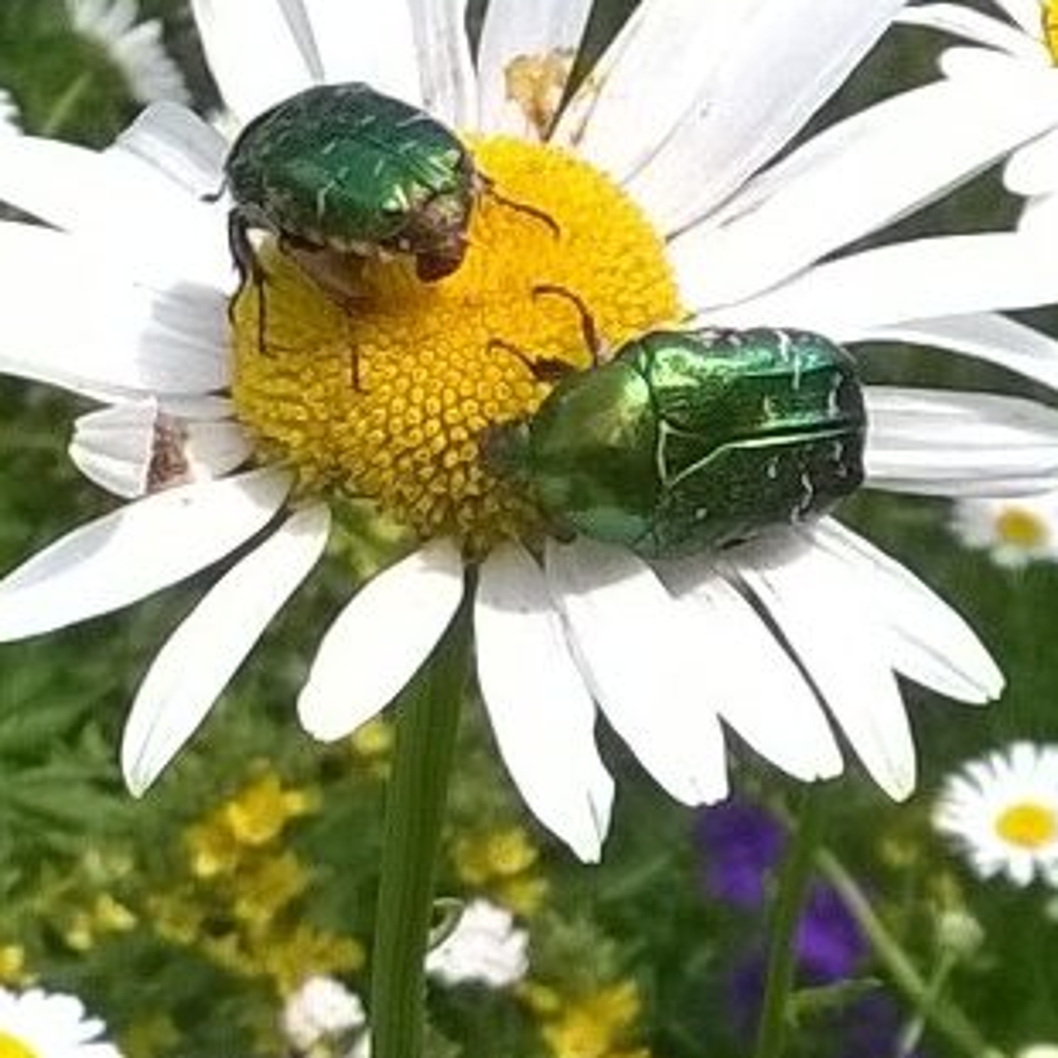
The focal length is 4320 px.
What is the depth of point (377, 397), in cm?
20.3
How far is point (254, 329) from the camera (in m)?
0.21
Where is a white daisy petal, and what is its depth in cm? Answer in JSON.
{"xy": [131, 554], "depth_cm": 19.6}
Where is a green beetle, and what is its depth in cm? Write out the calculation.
Location: (694, 441)
Endpoints: (496, 472), (868, 414)
Size in pixels = √((868 − 496)² + (472 − 414)²) = 376 px
Actual size ≈ 1.7 cm
Distance = focal length × actual size / size in pixels = 4320 × 1.7 / 376 = 19.5 cm
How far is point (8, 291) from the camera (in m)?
0.20
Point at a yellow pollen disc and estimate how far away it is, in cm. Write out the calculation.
Location: (448, 346)
Endpoints: (278, 462), (639, 213)
Size in pixels = √((639 − 278)² + (462 − 213)²) = 439 px
Actual size ≈ 2.1 cm
Distance = focal length × actual size / size in pixels = 4320 × 2.1 / 439 = 20.7 cm
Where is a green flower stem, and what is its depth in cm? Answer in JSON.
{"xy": [407, 1005], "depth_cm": 19.7}
